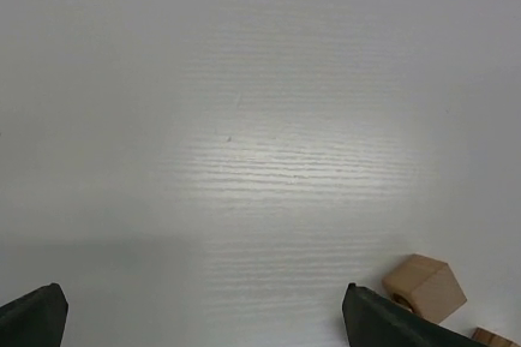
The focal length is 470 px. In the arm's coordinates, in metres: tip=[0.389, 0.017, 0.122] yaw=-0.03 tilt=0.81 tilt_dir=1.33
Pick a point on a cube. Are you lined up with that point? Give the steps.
Cube: pixel (423, 285)
Going straight down, the gripper lands at: (164, 254)
Gap right in the image ≈ 0.145 m
Gap up in the image ≈ -0.020 m
Image right, in the arm's axes = (cos(yaw), sin(yaw)) = (cos(-0.03), sin(-0.03)) = (1.000, -0.030)
Image up, in the arm's axes = (-sin(yaw), cos(yaw)) = (0.030, 1.000)
Move = gap right × image right + gap up × image up = 0.145 × (1.000, -0.030) + (-0.020) × (0.030, 1.000) = (0.144, -0.024) m
Target = tip + move = (0.389, 0.017) + (0.144, -0.024) = (0.533, -0.007) m
Length of the move = √(0.144² + (-0.024)²) = 0.146 m
Lined up (within 0.02 m)? 0.146 ≥ 0.02, so no
